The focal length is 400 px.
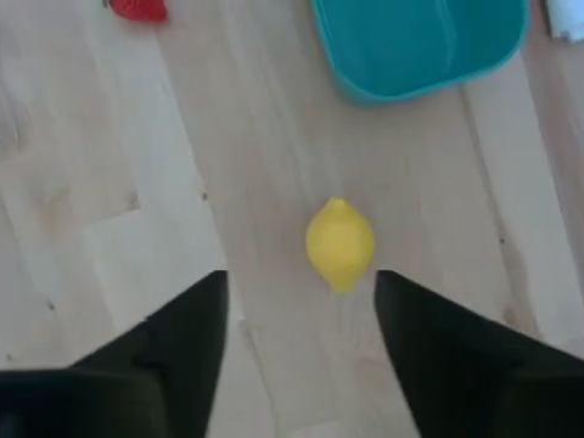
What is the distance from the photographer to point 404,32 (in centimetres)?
26.8

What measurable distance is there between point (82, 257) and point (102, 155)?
74 mm

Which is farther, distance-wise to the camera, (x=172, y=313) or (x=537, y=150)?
(x=537, y=150)

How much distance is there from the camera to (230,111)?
0.884 feet

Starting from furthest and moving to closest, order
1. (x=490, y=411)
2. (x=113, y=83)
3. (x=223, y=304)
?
(x=113, y=83) > (x=223, y=304) > (x=490, y=411)

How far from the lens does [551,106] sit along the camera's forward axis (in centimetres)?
27.7

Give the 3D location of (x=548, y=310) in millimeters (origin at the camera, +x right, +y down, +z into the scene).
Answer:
(180, 65, 285)

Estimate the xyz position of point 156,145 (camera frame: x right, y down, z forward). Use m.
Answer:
(-0.095, -0.051, 0.269)

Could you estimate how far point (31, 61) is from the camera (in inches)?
10.33

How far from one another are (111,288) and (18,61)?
171mm

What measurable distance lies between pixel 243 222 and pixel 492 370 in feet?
0.730

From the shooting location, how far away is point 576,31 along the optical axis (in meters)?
0.263

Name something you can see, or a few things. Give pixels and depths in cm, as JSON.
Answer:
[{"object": "lemon", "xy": [340, 243], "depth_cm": 23.8}]

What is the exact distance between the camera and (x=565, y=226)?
0.282 m

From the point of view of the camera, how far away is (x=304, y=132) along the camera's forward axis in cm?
27.2

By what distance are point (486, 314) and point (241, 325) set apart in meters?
0.173

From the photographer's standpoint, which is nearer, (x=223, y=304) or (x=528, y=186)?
(x=223, y=304)

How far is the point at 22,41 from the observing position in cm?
26.1
